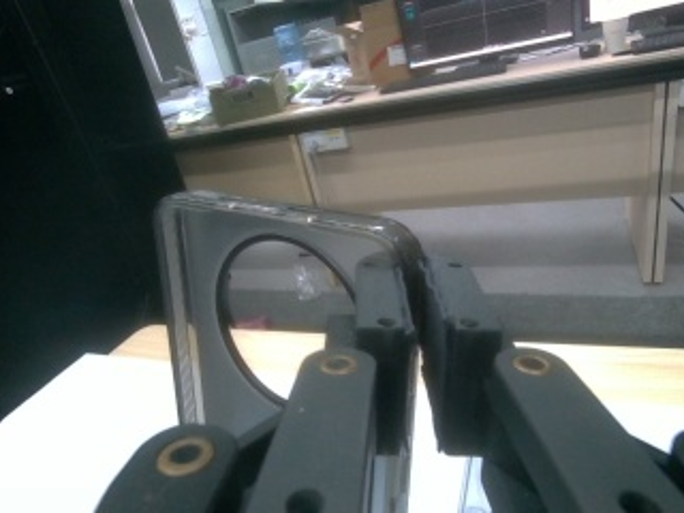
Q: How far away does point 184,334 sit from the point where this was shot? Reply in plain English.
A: About 0.18 m from the camera.
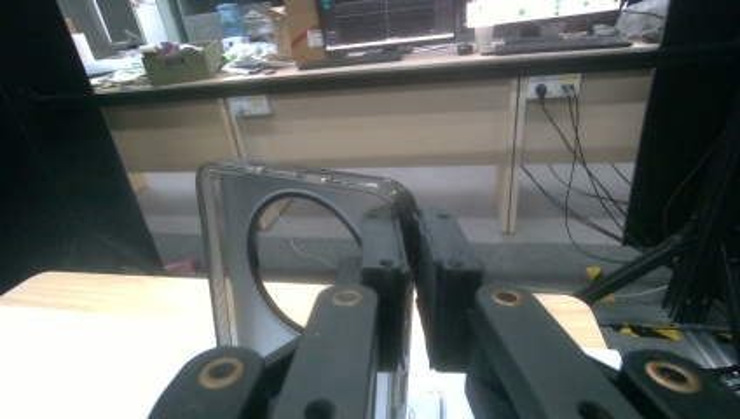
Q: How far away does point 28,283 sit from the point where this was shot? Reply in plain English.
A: About 0.57 m from the camera.
